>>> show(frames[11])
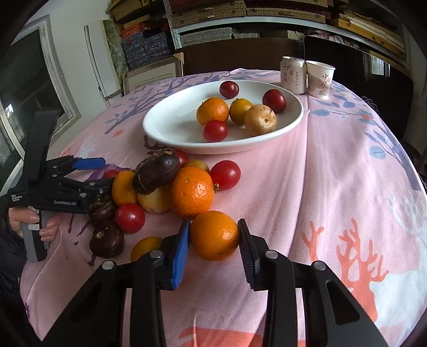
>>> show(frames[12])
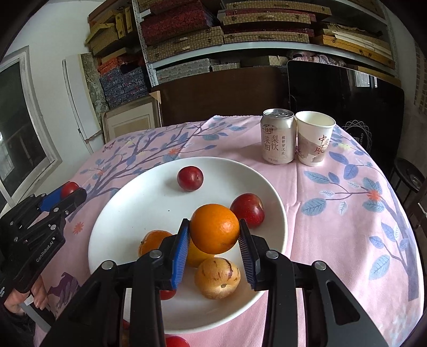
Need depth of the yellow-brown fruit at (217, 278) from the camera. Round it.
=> About 12 centimetres
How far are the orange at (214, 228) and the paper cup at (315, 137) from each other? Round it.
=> About 22 centimetres
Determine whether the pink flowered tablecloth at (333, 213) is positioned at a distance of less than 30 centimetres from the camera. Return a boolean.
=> True
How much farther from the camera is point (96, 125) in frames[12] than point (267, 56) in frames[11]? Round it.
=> 36 centimetres
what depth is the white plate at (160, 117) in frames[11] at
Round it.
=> About 27 centimetres
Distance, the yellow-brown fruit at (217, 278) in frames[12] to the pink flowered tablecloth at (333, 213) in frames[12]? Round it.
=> About 17 centimetres
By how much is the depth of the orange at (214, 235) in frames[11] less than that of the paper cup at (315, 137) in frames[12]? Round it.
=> 12 centimetres
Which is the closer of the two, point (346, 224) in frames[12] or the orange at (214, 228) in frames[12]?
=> The orange at (214, 228) in frames[12]
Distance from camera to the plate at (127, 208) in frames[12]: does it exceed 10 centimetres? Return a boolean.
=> True
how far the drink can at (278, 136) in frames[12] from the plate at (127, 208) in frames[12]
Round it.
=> About 27 centimetres
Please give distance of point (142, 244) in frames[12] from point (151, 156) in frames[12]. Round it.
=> About 30 centimetres
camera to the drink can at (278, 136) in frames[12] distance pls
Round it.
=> About 25 centimetres
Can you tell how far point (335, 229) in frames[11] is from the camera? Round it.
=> About 11 centimetres
